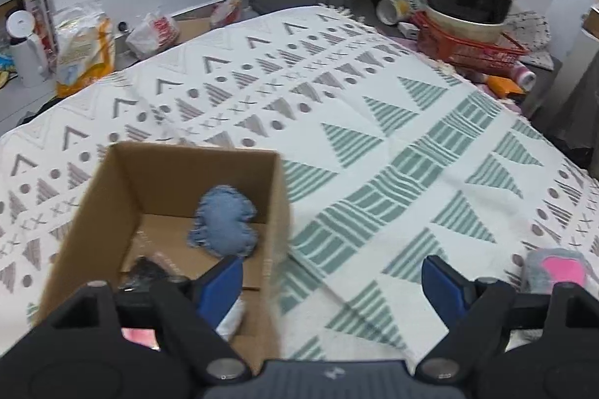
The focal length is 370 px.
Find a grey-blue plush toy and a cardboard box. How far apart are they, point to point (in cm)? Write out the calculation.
Grey-blue plush toy: pixel (224, 211), depth ≈ 28.8 cm
Cardboard box: pixel (145, 189), depth ≈ 30.3 cm
Difference across the image ≈ 8.4 cm
Depth difference = 30.3 - 28.8 = 1.5 cm
Straight-line distance = √(difference across the image² + depth difference²) = √(8.4² + 1.5²) = 8.5 cm
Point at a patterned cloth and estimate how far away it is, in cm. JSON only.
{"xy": [404, 164], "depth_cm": 42.3}
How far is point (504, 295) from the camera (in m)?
0.087
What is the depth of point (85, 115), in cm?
41.4
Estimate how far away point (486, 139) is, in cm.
47.5
